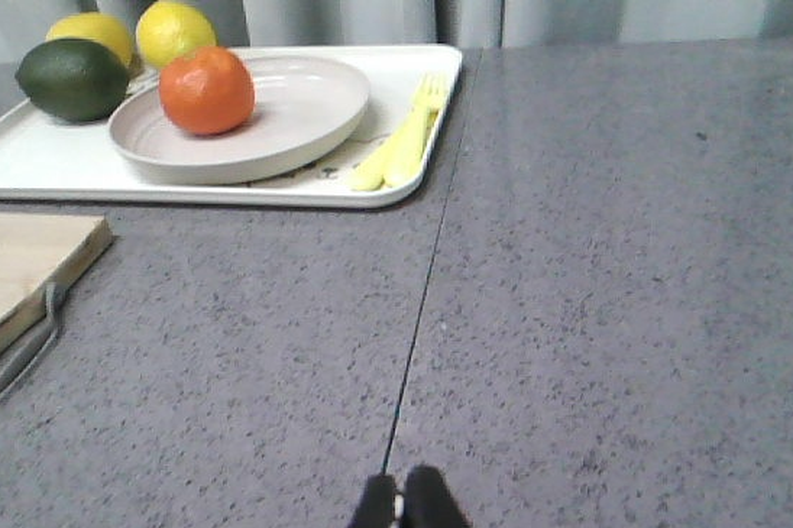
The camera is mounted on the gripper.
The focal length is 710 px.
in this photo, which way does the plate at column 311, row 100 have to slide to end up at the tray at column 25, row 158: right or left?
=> left
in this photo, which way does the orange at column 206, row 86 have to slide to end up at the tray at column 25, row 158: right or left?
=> left
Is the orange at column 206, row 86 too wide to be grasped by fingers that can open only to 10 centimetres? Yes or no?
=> no
